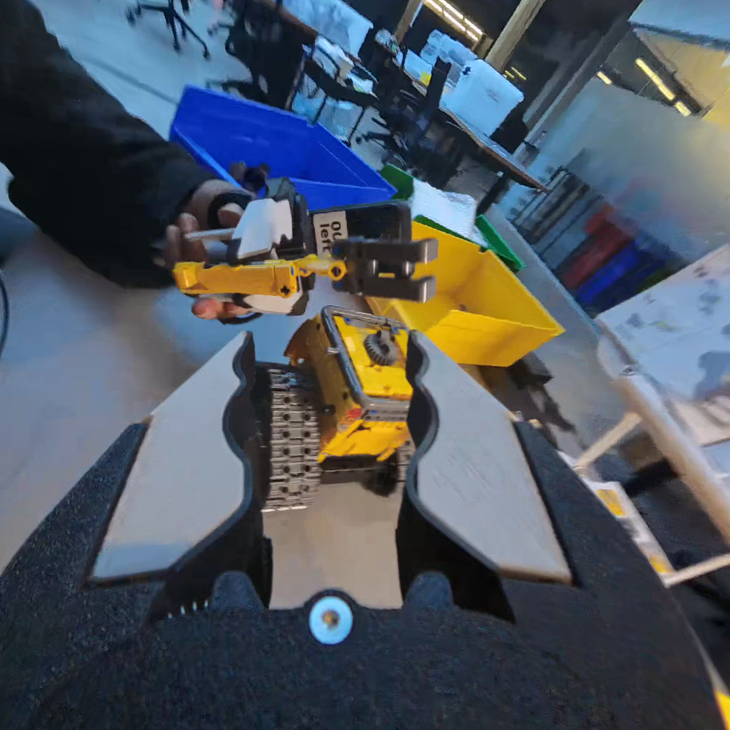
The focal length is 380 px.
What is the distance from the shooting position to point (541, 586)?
2.42 inches

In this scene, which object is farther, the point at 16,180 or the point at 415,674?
the point at 16,180

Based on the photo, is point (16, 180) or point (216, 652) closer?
point (216, 652)

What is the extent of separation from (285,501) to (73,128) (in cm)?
34.2

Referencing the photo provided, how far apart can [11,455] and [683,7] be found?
6211 mm

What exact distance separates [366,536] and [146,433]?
0.27 metres

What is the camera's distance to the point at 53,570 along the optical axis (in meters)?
0.06

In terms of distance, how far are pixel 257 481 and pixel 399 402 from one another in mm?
111

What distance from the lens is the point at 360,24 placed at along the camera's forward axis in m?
2.38

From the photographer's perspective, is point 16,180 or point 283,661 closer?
point 283,661

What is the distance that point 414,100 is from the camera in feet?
13.99

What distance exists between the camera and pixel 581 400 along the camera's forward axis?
2629 mm

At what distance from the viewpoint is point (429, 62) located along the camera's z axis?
4.50m

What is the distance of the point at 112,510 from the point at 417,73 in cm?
551.9

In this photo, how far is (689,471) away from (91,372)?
1.683 feet

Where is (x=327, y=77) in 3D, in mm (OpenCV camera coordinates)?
(-213, -1426, 1933)

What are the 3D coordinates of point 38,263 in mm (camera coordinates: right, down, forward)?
(-286, -86, 310)

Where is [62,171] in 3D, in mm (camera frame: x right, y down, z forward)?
(-260, -163, 307)

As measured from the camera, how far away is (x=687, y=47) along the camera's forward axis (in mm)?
4337

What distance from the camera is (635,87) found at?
4.81 m

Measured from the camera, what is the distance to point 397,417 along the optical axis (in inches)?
10.82
